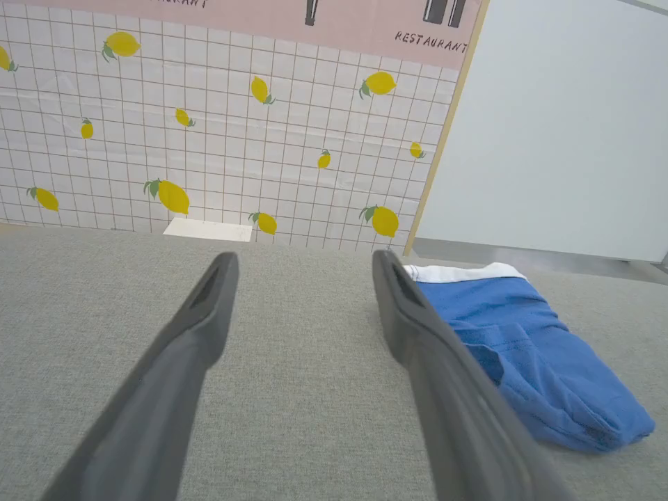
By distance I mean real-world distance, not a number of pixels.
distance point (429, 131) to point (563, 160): 55.3 centimeters
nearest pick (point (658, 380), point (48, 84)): point (658, 380)
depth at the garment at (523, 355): 26.2 centimeters
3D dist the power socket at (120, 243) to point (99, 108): no power socket in this image
